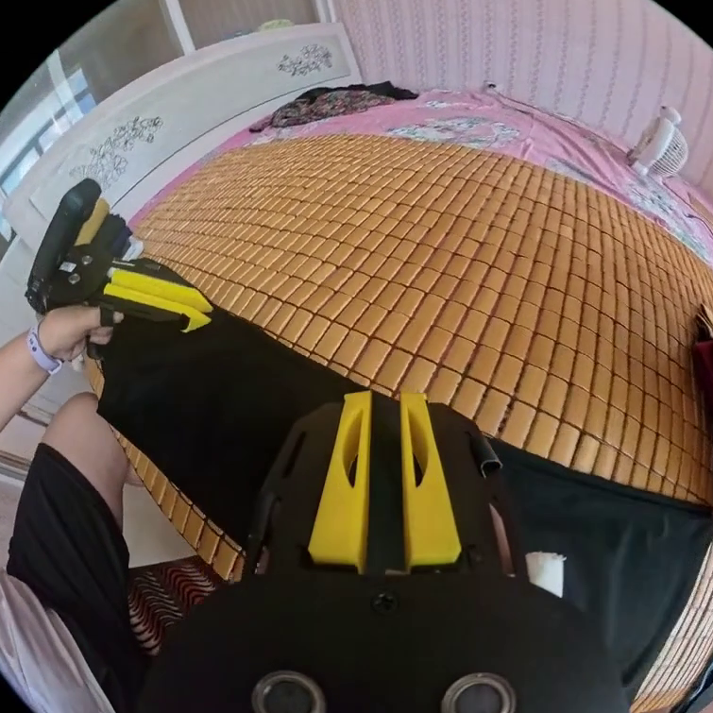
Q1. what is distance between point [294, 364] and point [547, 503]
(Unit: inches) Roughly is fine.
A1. 10 in

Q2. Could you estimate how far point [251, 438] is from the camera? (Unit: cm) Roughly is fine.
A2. 22 cm

